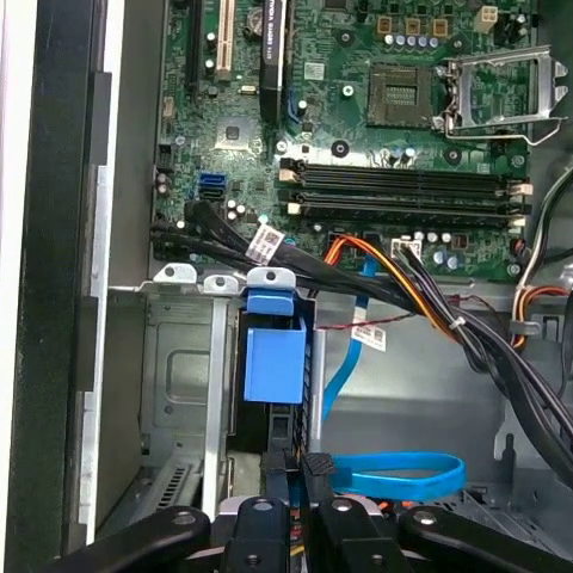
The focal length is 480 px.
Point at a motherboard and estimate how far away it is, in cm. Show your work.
Pixel: (305, 108)
Edge pixels: (159, 126), (525, 141)
Size in the image = √((525 - 159)² + (141 - 126)²) = 366 px
Actual size ≈ 24.2 cm
Distance from the camera = focal length × actual size / size in the image = 480 × 24.2 / 366 = 31.7 cm
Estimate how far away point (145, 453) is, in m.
0.321
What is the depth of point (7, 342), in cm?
32.8
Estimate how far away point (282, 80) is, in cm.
24.9
